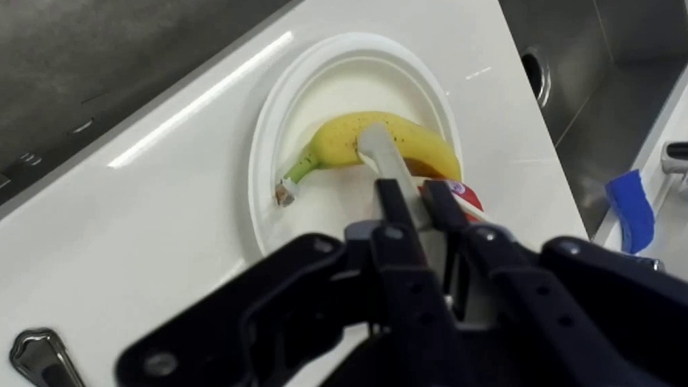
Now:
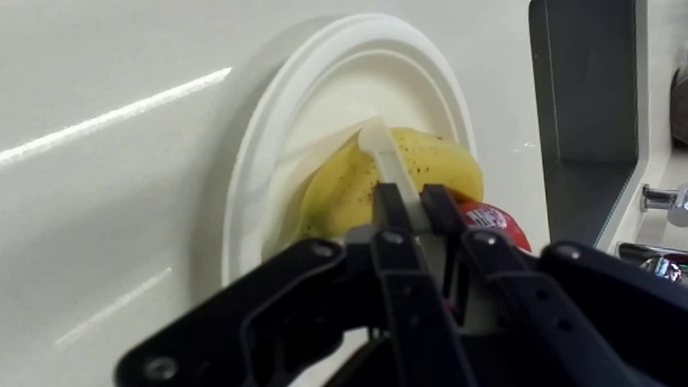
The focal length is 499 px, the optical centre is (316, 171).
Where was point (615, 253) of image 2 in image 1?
[662, 156]
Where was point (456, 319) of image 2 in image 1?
on the gripper
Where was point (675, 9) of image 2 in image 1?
out of view
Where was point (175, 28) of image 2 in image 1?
[188, 130]
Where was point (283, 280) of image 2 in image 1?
on the gripper
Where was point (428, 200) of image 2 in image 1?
on the gripper
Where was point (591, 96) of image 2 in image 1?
out of view
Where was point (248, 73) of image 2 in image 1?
[242, 137]
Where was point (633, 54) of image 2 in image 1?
out of view
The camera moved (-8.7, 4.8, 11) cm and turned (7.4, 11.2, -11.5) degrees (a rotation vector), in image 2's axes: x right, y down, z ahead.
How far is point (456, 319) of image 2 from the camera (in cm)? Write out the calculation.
Match in image 1: it moves with the camera, so can't triangulate
Estimated depth ~ 13.0 cm
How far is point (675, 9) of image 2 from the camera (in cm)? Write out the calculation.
Match in image 1: out of view, so can't triangulate
Estimated depth ~ 109.1 cm
